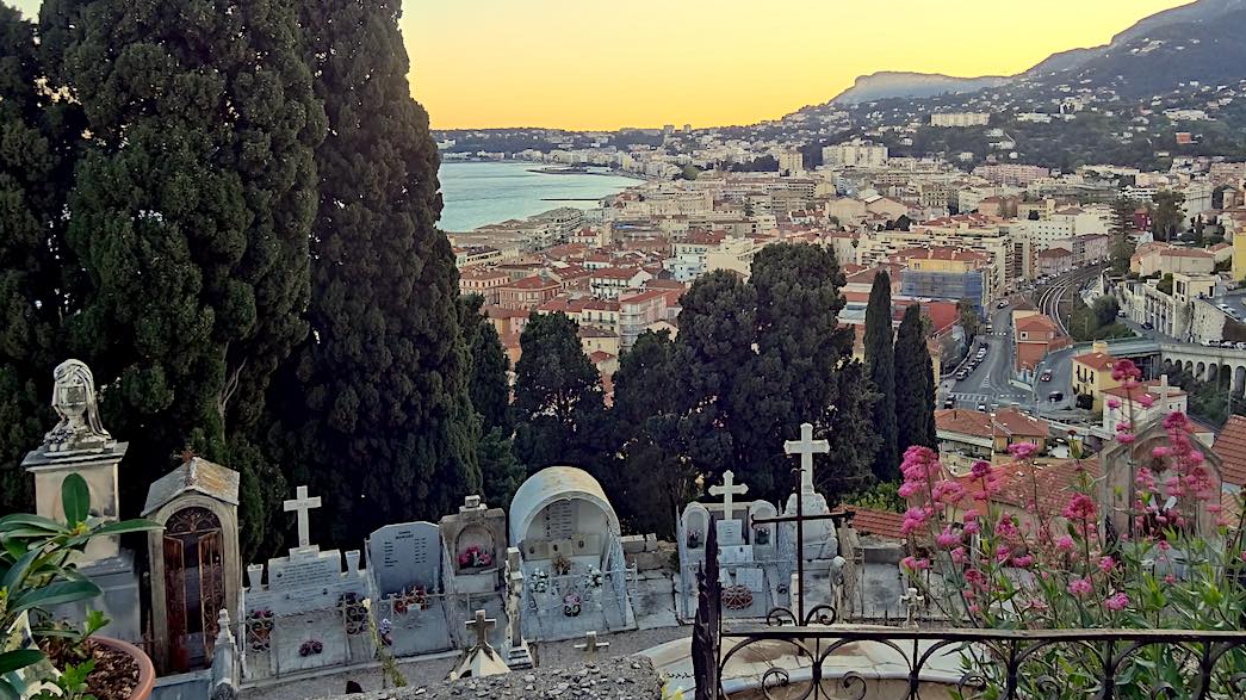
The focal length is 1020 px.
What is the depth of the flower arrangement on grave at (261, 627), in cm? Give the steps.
Edge pixels: (260, 609), (260, 651)
Physical size ~ 31.5 cm
Size in pixels = 651 - 609 = 42 px
Depth = focal length * physical size / size in pixels = 1020 * 31.5 / 42 = 765.0 cm
